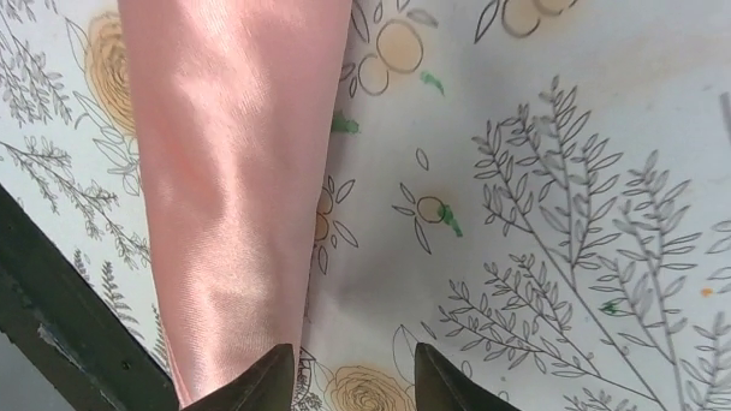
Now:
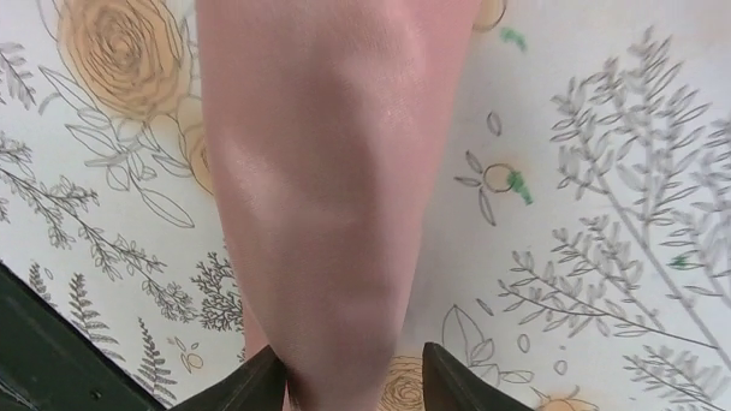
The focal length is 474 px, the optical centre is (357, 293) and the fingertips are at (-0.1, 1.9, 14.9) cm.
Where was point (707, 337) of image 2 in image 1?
[646, 387]
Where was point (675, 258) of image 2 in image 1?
[605, 304]
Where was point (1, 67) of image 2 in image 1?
[49, 91]
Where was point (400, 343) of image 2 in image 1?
[358, 353]
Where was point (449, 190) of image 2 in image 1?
[388, 217]
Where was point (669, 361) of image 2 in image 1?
[609, 407]
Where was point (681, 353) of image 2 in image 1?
[620, 401]
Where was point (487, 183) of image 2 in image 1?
[420, 213]
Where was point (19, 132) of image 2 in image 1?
[62, 143]
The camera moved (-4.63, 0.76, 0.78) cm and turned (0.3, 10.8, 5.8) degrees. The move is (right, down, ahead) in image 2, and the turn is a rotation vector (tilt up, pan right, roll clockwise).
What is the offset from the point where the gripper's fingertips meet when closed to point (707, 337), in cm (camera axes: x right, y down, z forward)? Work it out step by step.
Match in image 1: (646, 387)
Lens distortion: small
With the camera's turn undone = (646, 387) rotated by (-0.3, -10.8, -5.8) degrees = (542, 358)
Shift in x = 542 - 707 = -165 px
Pixels from centre = 542 - 357 = 185 px
Depth = (focal length · move right - pixels from centre · move ahead) / shift = (474 · (-4.63) - 185 · 0.78) / (-165) = (-2194.62 - 144.3) / (-165) = -2338.92 / (-165) = 14.2 cm
Right of the camera ≈ 10.7 cm
Down from the camera ≈ 1.3 cm
Offset = (right, down, depth) - fingertips = (10.7, 1.3, 14.2) - (-0.1, 1.9, 14.9) = (10.8, -0.6, -0.7) cm
Between the fingers? no
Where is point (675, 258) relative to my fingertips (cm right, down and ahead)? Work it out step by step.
Match in image 1: (605, 304)
Lens distortion: small
With the camera's turn undone = (605, 304) rotated by (-0.3, -10.8, -5.8) degrees = (500, 287)
Shift in x = 500 - 675 = -175 px
Pixels from centre = 500 - 357 = 143 px
Depth = (focal length · move right - pixels from centre · move ahead) / shift = (474 · (-4.63) - 143 · 0.78) / (-175) = (-2194.62 - 111.54) / (-175) = -2306.16 / (-175) = 13.2 cm
Right of the camera = (x - centre x) · depth / focal length = (675 - 357) · 13.2 / 474 = 8.9 cm
Down from the camera = (y - centre y) · depth / focal length = (258 - 293) · 13.2 / 474 = -1.0 cm
Offset = (right, down, depth) - fingertips = (8.9, -1.0, 13.2) - (-0.1, 1.9, 14.9) = (9.0, -2.9, -1.7) cm
Between the fingers? no
